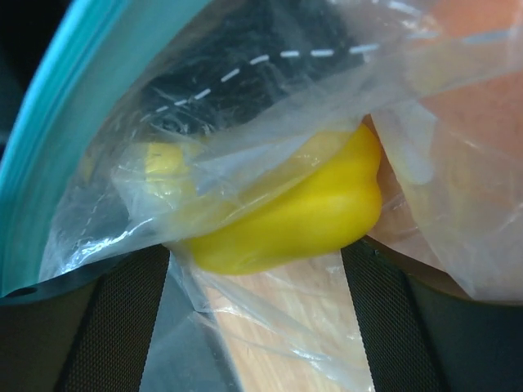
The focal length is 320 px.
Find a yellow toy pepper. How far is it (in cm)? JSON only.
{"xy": [333, 207], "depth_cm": 10.6}
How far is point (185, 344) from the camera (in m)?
0.220
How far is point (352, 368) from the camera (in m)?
0.169
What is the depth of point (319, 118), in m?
0.109
